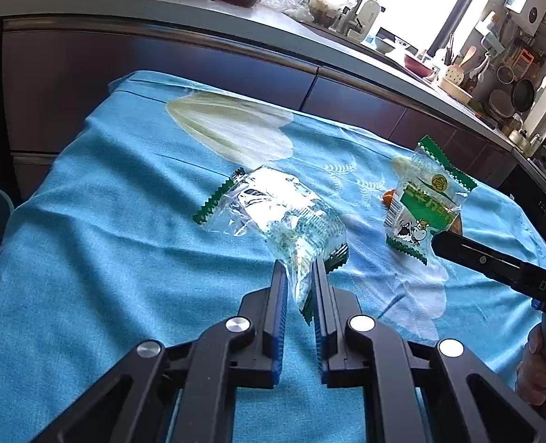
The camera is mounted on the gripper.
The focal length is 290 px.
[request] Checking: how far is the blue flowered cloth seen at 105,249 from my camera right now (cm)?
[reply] 16.1 cm from the camera.
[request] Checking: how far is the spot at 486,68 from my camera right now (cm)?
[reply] 124.7 cm from the camera.
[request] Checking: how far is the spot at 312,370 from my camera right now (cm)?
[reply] 16.4 cm from the camera.
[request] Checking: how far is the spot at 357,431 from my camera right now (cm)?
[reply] 13.8 cm from the camera.
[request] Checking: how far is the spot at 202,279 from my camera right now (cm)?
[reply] 18.0 cm from the camera.
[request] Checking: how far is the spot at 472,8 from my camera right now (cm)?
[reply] 107.8 cm from the camera.
